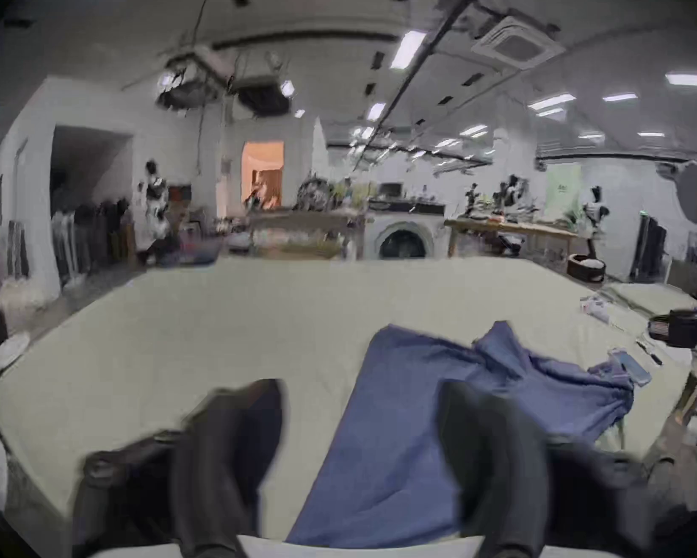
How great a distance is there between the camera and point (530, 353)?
41.3 cm

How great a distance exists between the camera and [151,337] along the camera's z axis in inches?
16.86

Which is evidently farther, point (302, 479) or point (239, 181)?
point (239, 181)

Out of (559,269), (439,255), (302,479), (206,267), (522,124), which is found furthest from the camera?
(522,124)

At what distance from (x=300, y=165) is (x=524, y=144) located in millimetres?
6410

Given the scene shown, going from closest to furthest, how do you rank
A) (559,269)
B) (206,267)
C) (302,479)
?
(302,479) < (206,267) < (559,269)

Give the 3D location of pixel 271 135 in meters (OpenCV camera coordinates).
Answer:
(-2.086, -3.809, 5.515)

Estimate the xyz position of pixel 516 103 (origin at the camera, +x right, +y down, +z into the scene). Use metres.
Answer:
(4.832, -5.090, 4.569)

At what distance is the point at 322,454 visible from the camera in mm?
254

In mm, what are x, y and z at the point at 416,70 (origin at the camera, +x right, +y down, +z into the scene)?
(1338, -4239, 3570)

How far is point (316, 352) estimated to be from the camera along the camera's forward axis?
46.1 centimetres

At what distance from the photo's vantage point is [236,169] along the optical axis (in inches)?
223.71

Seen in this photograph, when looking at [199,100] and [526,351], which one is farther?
[199,100]

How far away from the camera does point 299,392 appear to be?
35.6 centimetres

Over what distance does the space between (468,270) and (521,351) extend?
26.35 inches

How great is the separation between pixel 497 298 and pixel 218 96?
22.874 feet

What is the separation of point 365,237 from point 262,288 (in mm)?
1016

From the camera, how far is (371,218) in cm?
158.6

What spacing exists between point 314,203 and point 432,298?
4.252 ft

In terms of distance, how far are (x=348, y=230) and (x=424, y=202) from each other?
0.602m

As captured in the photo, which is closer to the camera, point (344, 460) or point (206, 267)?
point (344, 460)

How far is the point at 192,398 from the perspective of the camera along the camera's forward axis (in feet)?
1.004

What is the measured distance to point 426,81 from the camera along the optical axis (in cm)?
610.3
